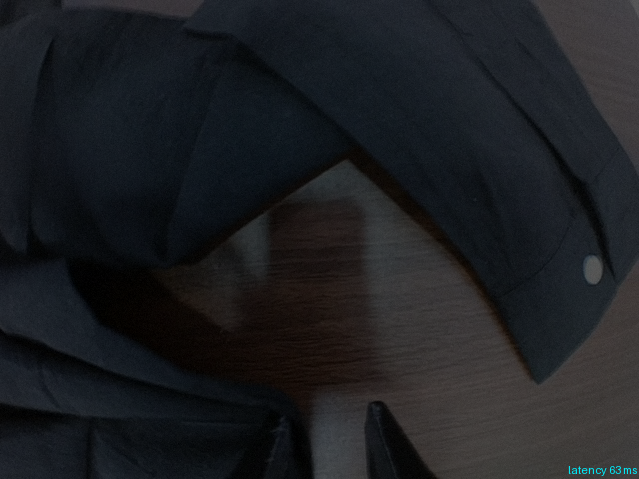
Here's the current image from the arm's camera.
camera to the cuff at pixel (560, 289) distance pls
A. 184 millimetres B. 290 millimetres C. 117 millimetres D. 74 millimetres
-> C
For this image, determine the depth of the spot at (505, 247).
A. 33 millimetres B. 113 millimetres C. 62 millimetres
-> B
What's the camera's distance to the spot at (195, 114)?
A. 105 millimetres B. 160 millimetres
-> A
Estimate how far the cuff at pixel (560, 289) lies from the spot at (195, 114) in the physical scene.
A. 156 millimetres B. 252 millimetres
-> A
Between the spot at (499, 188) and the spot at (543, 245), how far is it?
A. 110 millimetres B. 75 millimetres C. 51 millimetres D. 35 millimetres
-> D
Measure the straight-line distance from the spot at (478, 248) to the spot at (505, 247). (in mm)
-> 11 millimetres
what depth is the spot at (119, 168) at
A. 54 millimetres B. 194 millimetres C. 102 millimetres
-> C
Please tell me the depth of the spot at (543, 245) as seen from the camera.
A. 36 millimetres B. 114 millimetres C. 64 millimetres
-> B
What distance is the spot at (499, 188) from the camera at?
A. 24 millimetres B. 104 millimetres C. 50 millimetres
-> B
